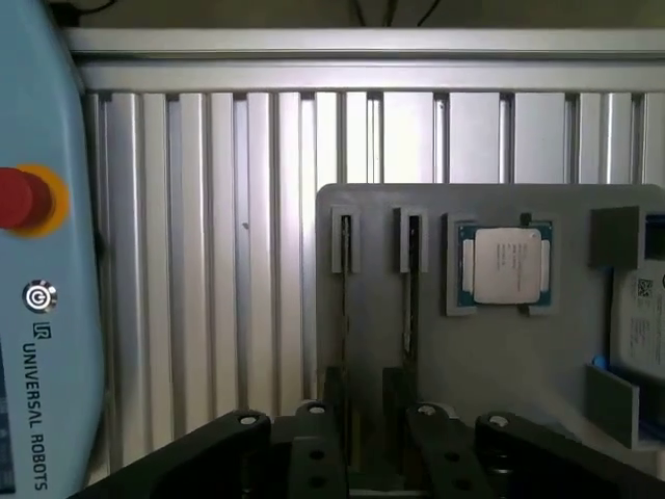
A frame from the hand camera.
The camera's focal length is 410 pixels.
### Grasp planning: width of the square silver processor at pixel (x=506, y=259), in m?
Roughly 0.048 m.

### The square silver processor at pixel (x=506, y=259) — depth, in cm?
Roughly 22.6 cm.

